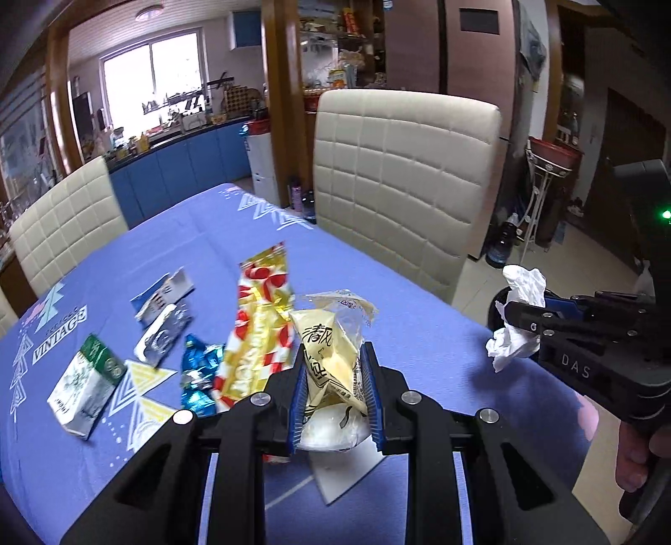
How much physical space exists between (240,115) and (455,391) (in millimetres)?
3624

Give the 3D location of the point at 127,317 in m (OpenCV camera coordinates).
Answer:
(-0.263, 0.041, 0.247)

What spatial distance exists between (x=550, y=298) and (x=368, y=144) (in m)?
0.414

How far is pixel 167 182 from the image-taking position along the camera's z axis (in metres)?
2.259

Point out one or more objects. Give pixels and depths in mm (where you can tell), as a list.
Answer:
- red-gold wrapper [260, 331]: 218 mm
- tissue [517, 346]: 135 mm
- yellow plastic wrapper [331, 356]: 109 mm
- blue foil wrapper [197, 377]: 166 mm
- green-white carton [86, 386]
- blue tablecloth [167, 252]: 345 mm

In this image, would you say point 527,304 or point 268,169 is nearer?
point 527,304

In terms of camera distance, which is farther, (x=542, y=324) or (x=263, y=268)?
(x=263, y=268)

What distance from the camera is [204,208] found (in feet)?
1.473

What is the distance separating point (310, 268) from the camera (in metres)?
0.297

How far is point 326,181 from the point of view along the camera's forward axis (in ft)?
1.817

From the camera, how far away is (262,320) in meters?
0.224

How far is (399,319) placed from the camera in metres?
0.237

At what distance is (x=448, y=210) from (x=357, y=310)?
1.026 feet

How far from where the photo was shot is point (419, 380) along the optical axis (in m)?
0.189

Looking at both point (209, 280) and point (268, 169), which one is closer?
point (209, 280)

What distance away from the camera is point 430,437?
0.057 m

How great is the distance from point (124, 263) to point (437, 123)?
0.563 metres

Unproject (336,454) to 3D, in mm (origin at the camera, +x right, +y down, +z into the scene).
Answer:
(1, 116, 150)
